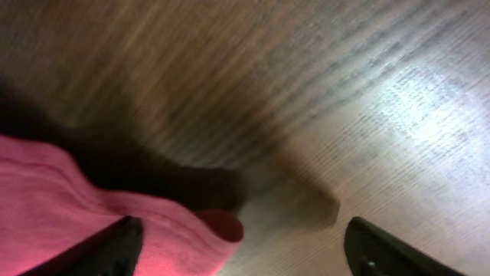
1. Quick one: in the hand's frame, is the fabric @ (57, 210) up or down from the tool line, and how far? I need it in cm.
1.4 centimeters up
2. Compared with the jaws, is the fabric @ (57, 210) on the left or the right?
left
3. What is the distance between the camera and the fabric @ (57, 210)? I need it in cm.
8.2 centimeters
